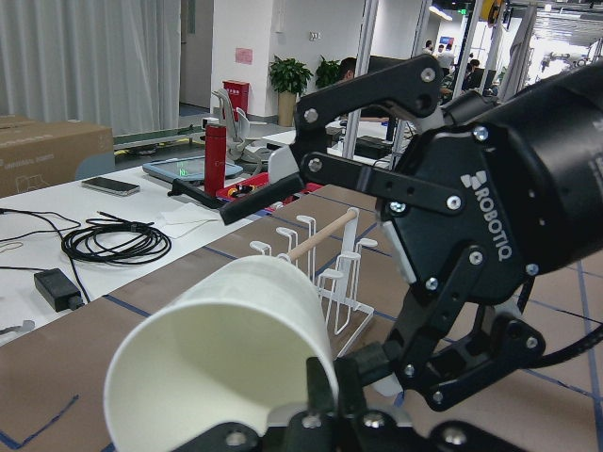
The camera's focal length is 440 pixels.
**Find the distance between point (130,229) and the camera.**
108.5 cm

**Can you tell how far the cup at pixel (218,349) is from the camera?**
20.7 cm

**Distance of point (536,107) from the lens?**
17.1 cm

**I'd like the distance from the camera to point (157,205).**
126.0 cm

**Can you tell how far point (519,170) is from the camera?**
16.8 cm

**Point (544,252) to point (519,170), how far?**
3.6 cm

**Guess how far point (565,121) is from the lens.**
16.4 cm

